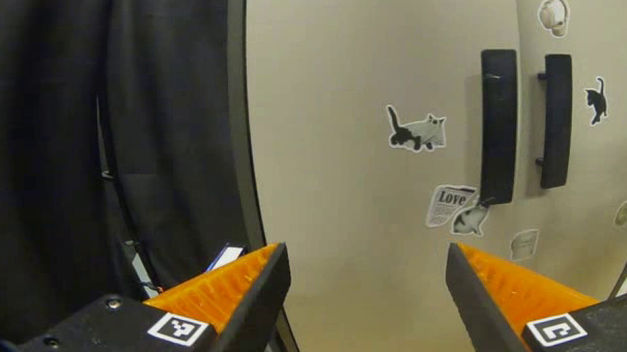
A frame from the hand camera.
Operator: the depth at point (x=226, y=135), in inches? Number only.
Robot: 27.1
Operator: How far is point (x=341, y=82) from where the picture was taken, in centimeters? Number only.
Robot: 25.3
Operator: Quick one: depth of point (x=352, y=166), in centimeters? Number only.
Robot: 27.8
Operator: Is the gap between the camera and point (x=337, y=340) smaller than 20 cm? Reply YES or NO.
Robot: NO
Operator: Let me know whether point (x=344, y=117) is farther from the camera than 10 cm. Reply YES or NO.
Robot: YES
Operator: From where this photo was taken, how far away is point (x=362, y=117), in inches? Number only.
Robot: 10.3
